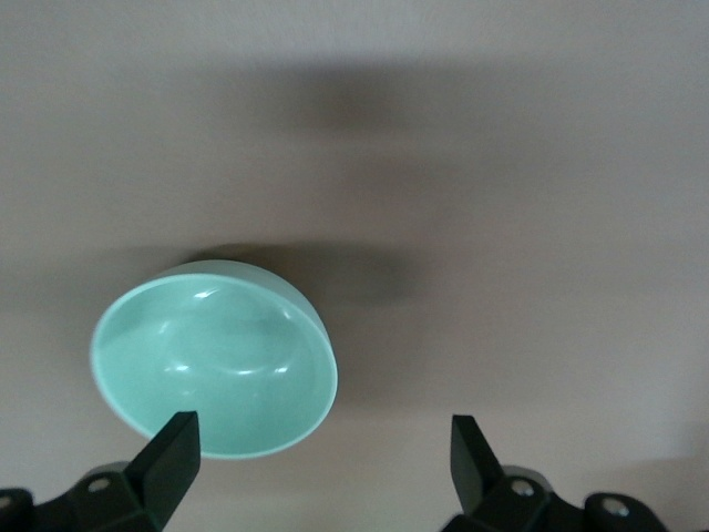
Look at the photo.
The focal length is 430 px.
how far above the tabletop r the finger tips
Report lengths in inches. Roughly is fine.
5 inches
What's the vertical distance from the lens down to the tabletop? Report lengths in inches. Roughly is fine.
9 inches
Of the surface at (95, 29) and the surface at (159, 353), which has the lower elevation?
the surface at (95, 29)
